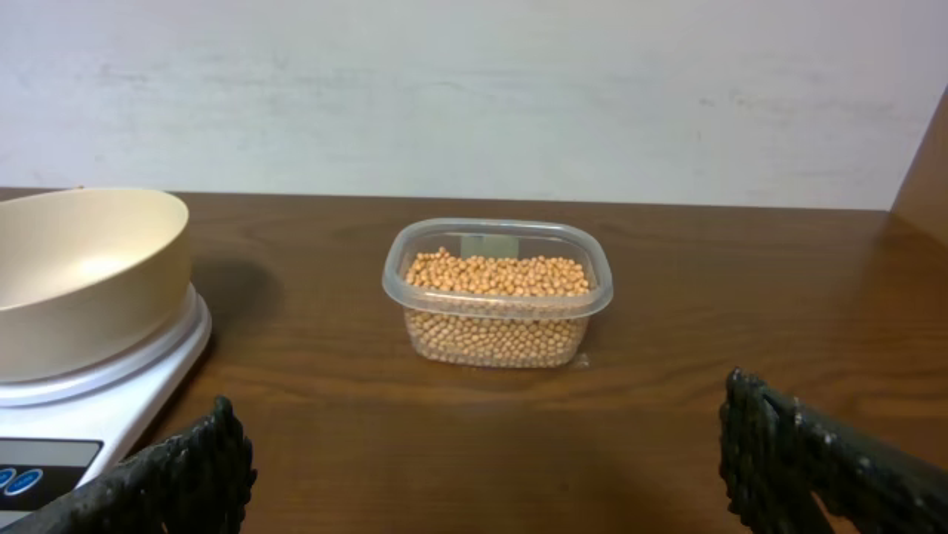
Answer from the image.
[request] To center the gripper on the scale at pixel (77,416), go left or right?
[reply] left
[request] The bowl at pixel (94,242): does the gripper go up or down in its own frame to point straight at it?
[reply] down
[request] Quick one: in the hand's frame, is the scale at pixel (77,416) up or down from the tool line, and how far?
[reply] down 12.6 cm
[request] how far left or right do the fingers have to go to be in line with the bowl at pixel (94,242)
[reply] left 29.3 cm
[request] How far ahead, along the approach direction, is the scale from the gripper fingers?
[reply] 14.4 cm
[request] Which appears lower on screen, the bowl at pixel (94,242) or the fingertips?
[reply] the fingertips
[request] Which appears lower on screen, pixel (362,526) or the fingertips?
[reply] pixel (362,526)
